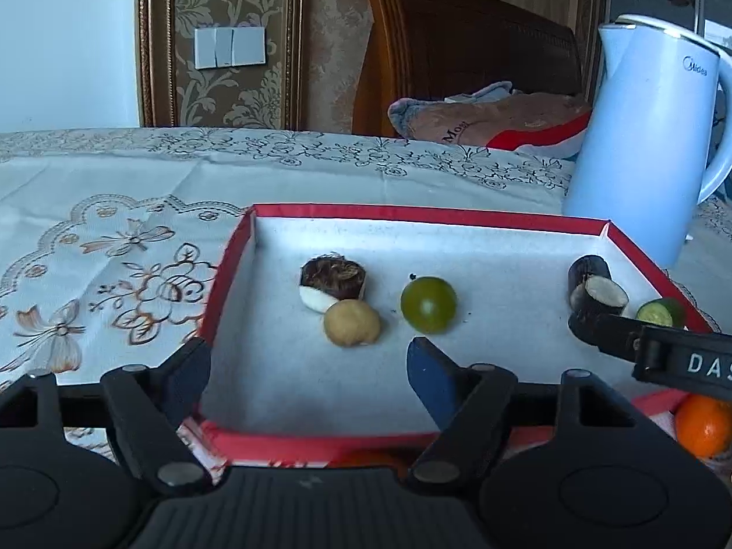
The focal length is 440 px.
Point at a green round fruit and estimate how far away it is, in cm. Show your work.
Pixel: (429, 305)
Endpoints: (399, 302), (456, 307)
Span in pixels = √((456 - 399)² + (307 - 302)²) = 57 px
Physical span ≈ 3.4 cm
Distance from the camera = focal length · physical span / span in pixels = 440 · 3.4 / 57 = 26.2 cm
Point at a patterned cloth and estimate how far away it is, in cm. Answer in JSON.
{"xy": [52, 232], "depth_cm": 33.9}
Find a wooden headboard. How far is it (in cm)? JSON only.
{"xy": [460, 46], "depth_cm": 129.1}
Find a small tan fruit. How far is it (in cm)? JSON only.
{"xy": [352, 323], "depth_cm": 22.9}
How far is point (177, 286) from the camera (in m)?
0.28
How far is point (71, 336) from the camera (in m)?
0.23
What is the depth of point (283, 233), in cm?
32.5
